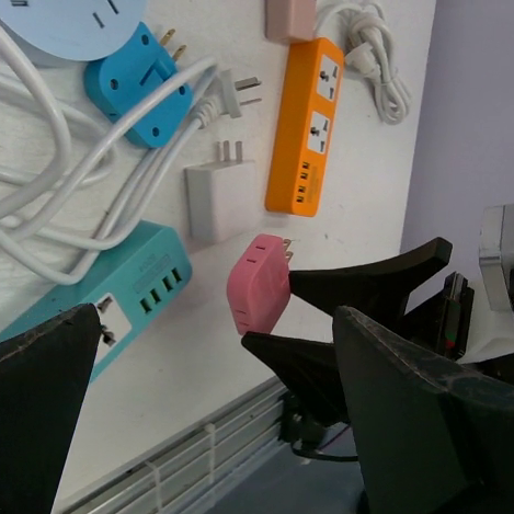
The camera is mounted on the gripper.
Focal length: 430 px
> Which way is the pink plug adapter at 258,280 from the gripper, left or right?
right
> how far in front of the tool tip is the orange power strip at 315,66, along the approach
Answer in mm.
I'd say 293 mm.
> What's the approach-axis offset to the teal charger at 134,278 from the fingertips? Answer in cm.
That'd be 8 cm.
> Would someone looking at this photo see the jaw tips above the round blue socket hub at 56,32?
Nope.
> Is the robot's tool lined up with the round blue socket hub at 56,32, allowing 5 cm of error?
Nope.
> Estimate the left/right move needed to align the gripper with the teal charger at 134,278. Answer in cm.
It's 5 cm to the left.
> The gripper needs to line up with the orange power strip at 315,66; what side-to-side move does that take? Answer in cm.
Maybe 8 cm to the right.
